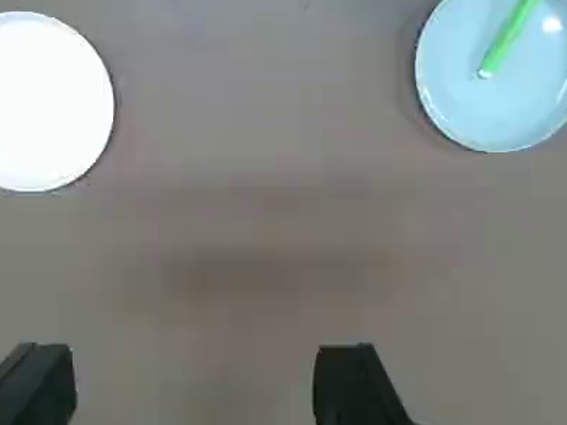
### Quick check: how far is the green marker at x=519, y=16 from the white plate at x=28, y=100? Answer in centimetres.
51.2cm

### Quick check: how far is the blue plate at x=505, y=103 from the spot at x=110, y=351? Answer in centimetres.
51.2cm

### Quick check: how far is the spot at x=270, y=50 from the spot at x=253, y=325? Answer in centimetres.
30.6cm

